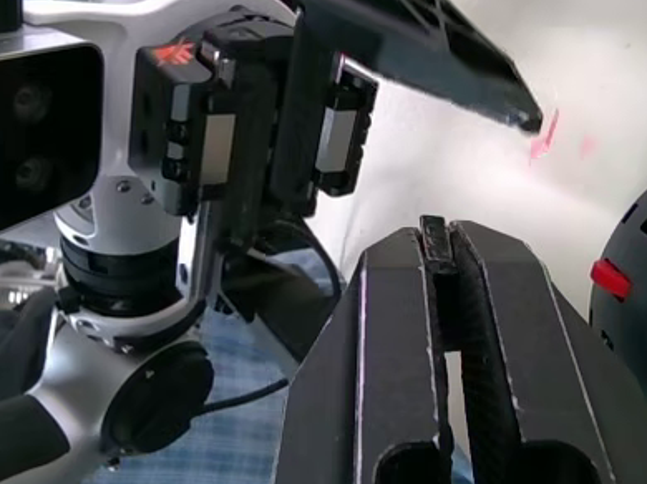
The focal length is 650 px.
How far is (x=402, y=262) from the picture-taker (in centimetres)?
8.1

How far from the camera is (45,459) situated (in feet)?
1.055

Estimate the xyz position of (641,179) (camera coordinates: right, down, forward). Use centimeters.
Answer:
(10.2, -2.0, 20.1)

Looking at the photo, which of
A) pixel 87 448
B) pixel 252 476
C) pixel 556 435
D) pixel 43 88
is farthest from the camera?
pixel 252 476

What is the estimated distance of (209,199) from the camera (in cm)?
16.7

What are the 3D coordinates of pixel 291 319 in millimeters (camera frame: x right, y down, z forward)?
(-8, 21, 180)

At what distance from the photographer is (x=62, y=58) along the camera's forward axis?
139mm

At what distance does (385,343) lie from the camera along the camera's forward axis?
68 mm

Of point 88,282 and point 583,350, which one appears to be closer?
point 583,350

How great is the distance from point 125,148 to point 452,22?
9.1cm

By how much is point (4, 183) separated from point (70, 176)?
17 millimetres

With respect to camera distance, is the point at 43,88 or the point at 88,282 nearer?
the point at 43,88

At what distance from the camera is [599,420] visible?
0.061 m

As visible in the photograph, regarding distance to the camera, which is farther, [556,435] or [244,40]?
[244,40]

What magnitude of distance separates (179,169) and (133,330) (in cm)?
17.3

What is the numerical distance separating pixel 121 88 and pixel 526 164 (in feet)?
0.534

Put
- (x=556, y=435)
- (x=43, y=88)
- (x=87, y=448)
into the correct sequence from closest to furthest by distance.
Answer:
(x=556, y=435)
(x=43, y=88)
(x=87, y=448)

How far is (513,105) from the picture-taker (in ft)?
0.392

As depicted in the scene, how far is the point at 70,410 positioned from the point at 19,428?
23 millimetres

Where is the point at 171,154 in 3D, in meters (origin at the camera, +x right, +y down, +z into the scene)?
(-0.035, -0.021, 0.155)

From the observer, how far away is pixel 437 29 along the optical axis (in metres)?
0.122

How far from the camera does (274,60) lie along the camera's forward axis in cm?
15.6

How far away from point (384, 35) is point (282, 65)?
1.45 inches
